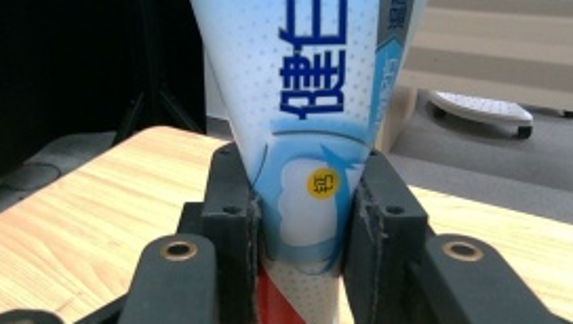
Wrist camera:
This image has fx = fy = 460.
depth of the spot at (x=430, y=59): 1.447 m
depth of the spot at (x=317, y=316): 0.093 m
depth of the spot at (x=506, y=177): 1.613 m
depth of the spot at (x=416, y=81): 1.503 m
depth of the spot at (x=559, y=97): 1.343 m
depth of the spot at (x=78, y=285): 0.343 m
